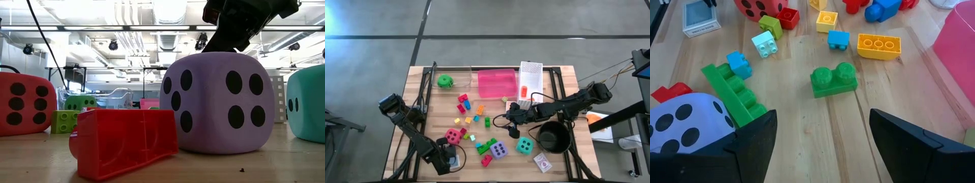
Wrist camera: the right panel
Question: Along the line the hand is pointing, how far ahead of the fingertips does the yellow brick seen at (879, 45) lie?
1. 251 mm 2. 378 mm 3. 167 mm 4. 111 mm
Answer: 3. 167 mm

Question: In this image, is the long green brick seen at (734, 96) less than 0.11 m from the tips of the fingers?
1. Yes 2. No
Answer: 2. No

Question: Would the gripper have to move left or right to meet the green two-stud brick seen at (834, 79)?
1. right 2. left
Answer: 1. right

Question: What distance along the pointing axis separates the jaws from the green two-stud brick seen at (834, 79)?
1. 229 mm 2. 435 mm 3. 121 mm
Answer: 3. 121 mm

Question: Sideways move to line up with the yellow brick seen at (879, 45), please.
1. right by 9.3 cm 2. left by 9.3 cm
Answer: 1. right by 9.3 cm

